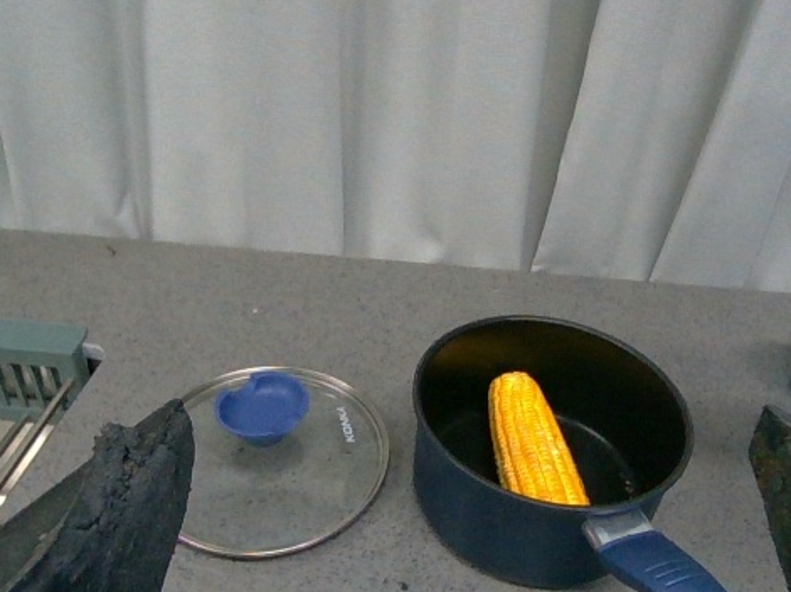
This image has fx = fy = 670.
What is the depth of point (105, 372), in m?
0.549
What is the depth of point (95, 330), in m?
0.594
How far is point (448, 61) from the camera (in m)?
0.607
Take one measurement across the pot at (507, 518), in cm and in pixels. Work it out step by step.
True size ≈ 13.5 cm
Opposite edges: (584, 582), (678, 392)
Apparent size = √((678 − 584)² + (582 − 392)²) = 212 px
